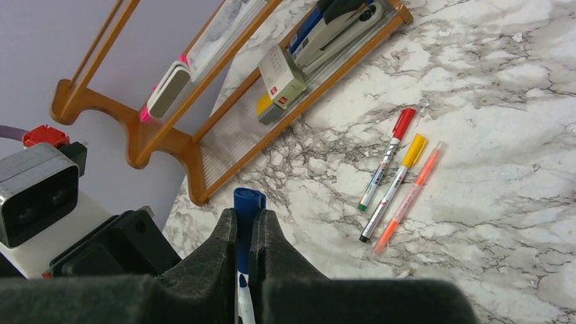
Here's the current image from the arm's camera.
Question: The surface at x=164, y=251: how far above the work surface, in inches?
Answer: 10.7 inches

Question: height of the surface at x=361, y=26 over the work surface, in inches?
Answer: 0.9 inches

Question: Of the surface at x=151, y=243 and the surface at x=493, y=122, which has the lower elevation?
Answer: The surface at x=493, y=122

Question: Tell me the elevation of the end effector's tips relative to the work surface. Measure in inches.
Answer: 11.0 inches

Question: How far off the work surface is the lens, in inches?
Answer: 14.8 inches

